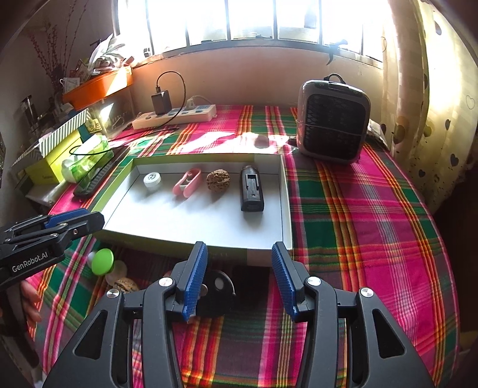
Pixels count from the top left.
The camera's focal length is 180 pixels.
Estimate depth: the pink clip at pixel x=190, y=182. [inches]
Around 9.4 in.
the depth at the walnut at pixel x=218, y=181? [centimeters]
Approximately 23.0 cm.
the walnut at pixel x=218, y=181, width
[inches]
Close to 1.2 in.
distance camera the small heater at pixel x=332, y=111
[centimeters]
22.2 cm from the camera.
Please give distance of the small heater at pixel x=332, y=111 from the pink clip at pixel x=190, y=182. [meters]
Approximately 0.230 m.
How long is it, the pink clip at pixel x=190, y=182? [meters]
About 0.047 m.
